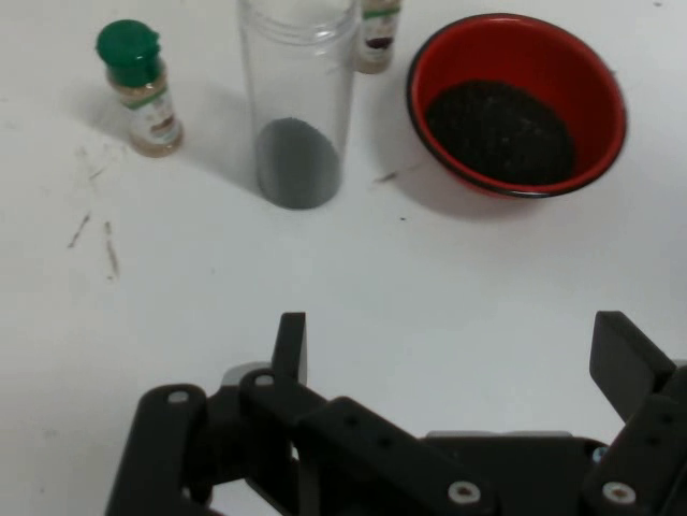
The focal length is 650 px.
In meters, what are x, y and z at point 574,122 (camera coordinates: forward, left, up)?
(0.488, -0.172, 0.101)

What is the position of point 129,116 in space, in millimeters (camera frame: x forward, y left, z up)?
(441, 145, 95)

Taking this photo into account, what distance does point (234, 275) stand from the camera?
446 millimetres

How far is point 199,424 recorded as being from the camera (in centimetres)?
12.6

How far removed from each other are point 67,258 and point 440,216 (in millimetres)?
262

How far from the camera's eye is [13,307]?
427mm

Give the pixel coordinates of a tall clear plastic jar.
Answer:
(297, 103)

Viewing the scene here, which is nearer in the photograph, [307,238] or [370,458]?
[370,458]

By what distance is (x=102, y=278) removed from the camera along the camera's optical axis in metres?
0.44

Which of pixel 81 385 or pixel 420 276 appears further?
pixel 420 276

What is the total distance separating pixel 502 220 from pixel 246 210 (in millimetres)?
187

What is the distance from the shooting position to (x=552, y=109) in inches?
19.64

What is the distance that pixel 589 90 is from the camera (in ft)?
1.55

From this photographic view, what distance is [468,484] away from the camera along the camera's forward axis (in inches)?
3.80

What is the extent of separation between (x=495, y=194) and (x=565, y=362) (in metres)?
0.12

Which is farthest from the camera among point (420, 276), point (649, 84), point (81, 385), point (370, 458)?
point (649, 84)

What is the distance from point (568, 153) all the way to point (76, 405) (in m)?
0.38

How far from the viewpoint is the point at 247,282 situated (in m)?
0.45
